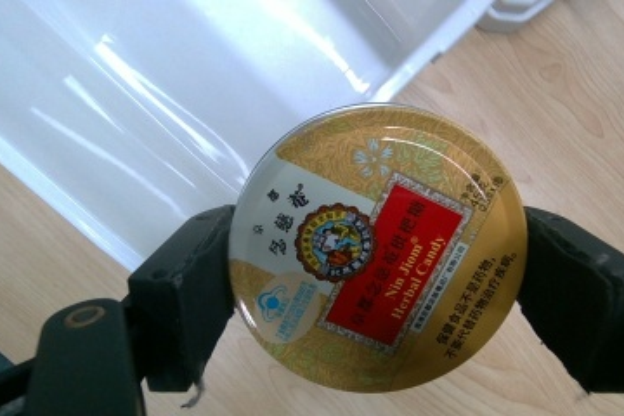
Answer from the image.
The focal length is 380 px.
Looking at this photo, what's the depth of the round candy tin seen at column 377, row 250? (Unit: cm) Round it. 7 cm, roughly.
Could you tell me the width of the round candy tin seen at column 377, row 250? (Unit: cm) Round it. 6 cm, roughly.
